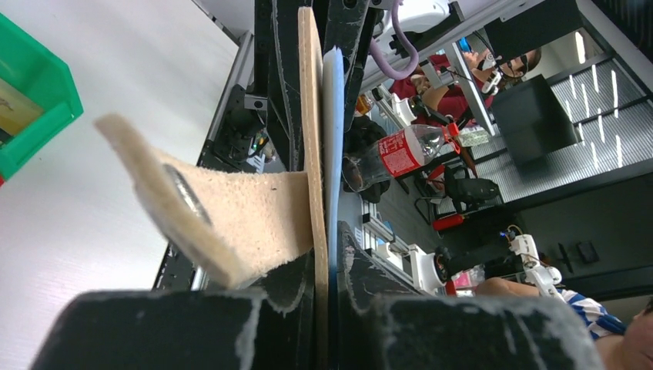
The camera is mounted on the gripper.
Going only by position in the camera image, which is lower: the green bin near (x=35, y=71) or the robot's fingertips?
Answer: The robot's fingertips.
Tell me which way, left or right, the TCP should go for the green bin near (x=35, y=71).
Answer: Left.
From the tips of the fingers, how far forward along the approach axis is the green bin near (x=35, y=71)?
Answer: 24.3 centimeters.
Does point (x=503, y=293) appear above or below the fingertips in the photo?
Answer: Below.
